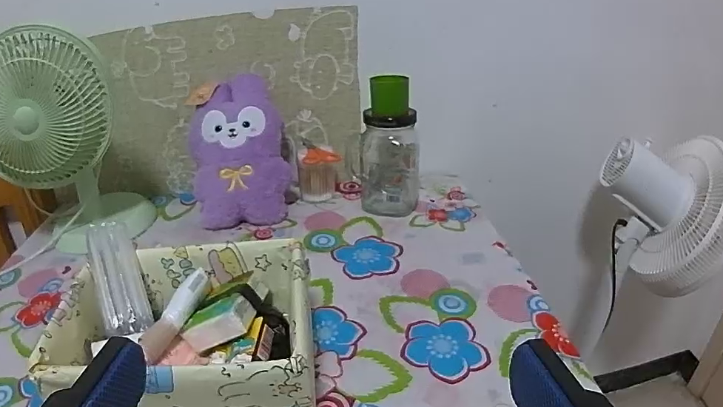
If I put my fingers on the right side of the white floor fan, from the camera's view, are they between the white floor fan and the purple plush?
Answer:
No.
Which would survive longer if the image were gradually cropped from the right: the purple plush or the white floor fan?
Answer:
The purple plush.
